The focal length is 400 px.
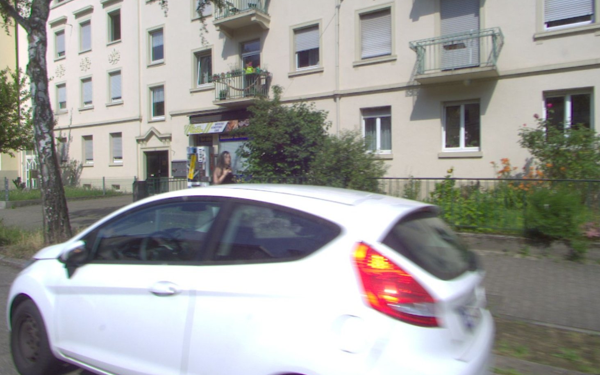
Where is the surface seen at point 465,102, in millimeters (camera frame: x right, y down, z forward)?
(5208, -2570, 12458)

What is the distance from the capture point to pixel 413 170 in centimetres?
1322

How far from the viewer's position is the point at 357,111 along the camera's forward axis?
14.3 meters

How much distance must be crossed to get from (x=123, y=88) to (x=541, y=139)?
65.7 feet

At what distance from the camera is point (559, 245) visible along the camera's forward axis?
6009mm

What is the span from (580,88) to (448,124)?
3683mm

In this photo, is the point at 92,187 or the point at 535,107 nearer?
the point at 535,107

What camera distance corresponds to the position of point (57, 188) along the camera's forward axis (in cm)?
790

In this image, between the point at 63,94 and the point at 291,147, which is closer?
the point at 291,147

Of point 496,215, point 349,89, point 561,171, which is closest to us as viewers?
point 496,215

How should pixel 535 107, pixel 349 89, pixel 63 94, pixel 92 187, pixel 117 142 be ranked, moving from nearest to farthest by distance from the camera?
pixel 535 107 → pixel 349 89 → pixel 92 187 → pixel 117 142 → pixel 63 94

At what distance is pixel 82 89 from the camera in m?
24.2

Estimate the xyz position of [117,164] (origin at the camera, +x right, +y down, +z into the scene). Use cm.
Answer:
(-998, -123, 2226)

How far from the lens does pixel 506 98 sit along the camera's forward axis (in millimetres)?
11600

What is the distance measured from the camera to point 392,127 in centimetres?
1353

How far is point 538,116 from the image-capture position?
32.3 feet

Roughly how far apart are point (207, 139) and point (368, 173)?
11.9 m

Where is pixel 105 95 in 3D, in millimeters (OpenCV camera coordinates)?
(-10972, -4996, 22823)

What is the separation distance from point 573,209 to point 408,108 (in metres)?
7.91

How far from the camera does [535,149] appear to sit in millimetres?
9764

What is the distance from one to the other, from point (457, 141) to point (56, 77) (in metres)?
24.8

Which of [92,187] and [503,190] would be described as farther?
[92,187]

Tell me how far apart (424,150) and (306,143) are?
4839 mm
